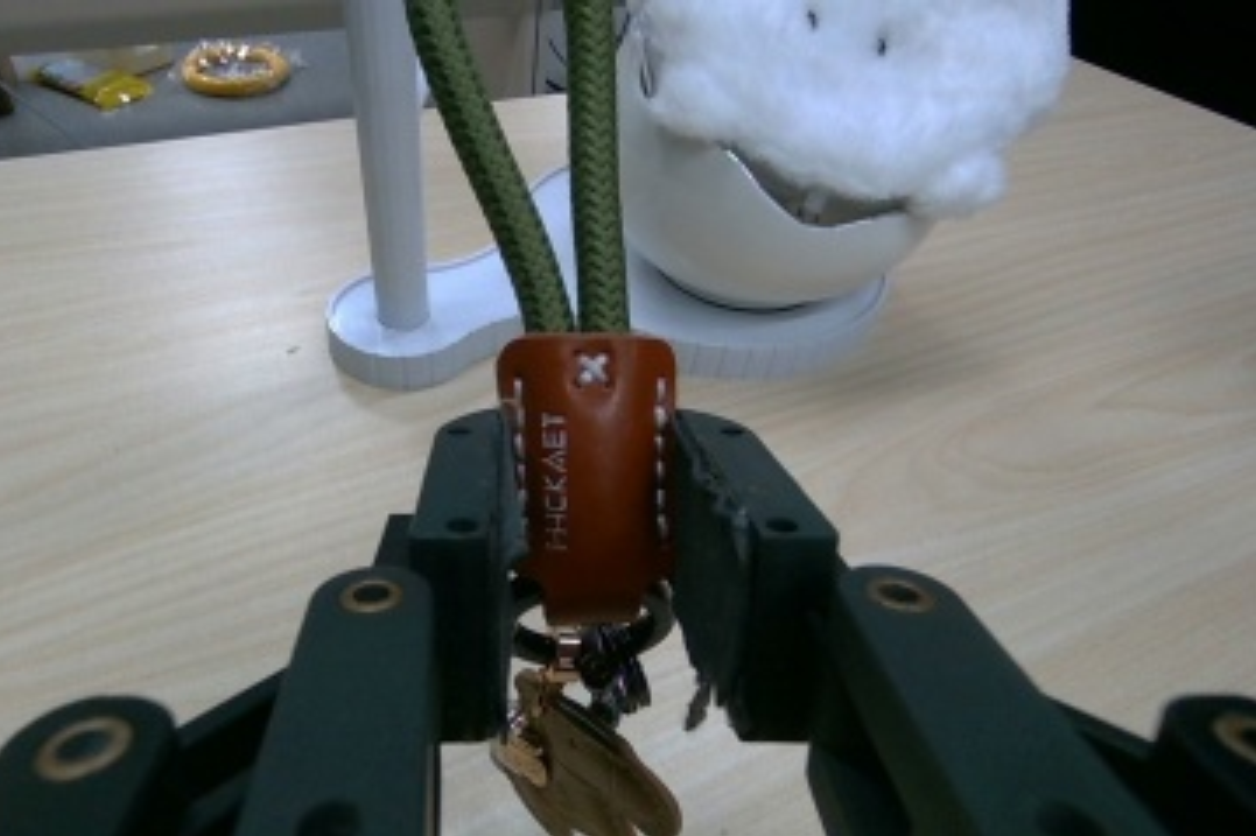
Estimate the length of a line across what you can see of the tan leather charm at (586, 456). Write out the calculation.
True size ≈ 3.6 cm
Edges: (586, 334), (586, 620)
Size in pixels = 620 - 334 = 286 px
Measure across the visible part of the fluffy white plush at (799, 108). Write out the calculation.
True size ≈ 13.2 cm
Edges: (652, 108), (1047, 108)
Size in pixels = 1047 - 652 = 395 px
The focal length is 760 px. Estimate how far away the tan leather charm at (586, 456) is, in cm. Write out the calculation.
Depth = focal length · true size / size in pixels = 760 · 3.6 / 286 = 9.6 cm
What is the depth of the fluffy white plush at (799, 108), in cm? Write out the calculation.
Depth = focal length · true size / size in pixels = 760 · 13.2 / 395 = 25.4 cm
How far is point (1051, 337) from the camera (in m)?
0.326
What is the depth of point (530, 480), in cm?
9.6
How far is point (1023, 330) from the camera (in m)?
0.327
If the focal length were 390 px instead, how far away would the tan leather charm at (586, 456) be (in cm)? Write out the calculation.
Depth = focal length · true size / size in pixels = 390 · 3.6 / 286 = 4.9 cm
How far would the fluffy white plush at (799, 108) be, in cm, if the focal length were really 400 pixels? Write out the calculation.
Depth = focal length · true size / size in pixels = 400 · 13.2 / 395 = 13.4 cm
